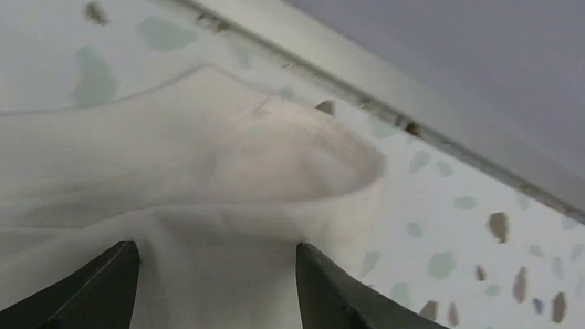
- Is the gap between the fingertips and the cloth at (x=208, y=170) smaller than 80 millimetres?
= Yes
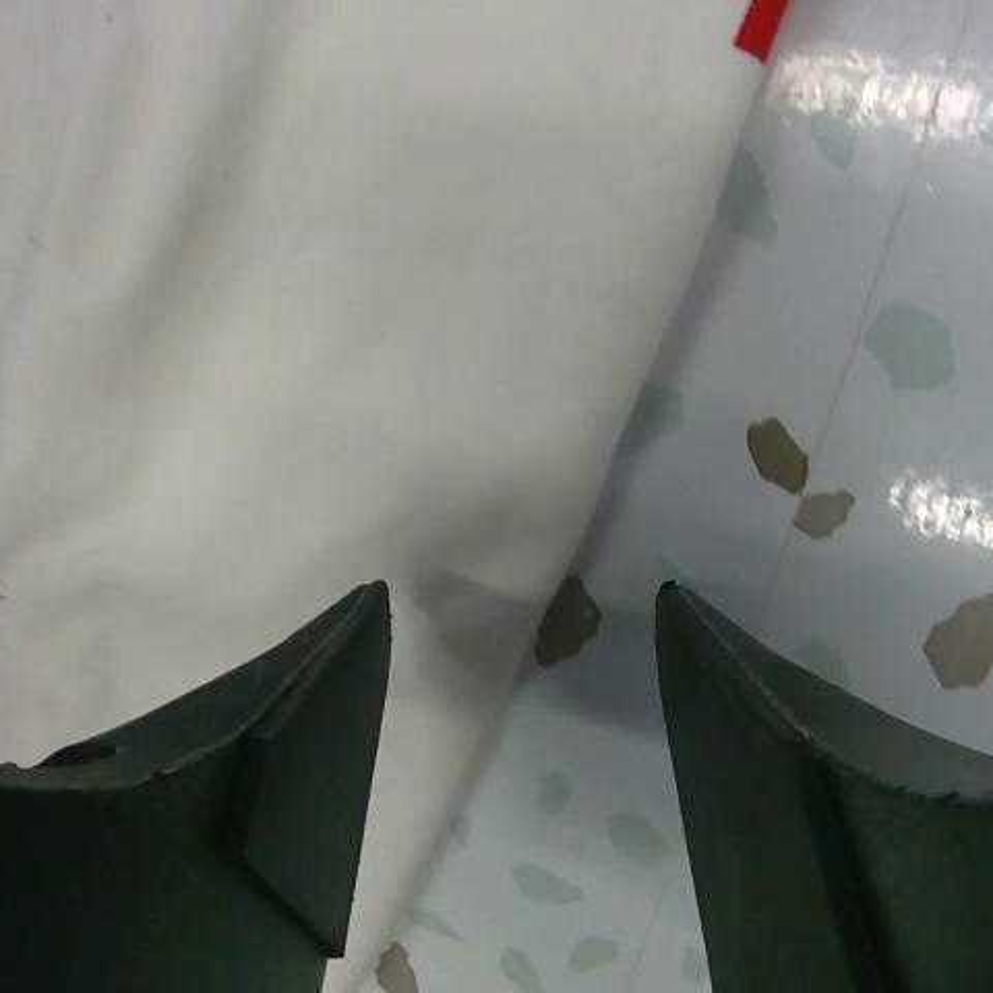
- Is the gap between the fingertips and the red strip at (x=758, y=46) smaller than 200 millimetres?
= Yes
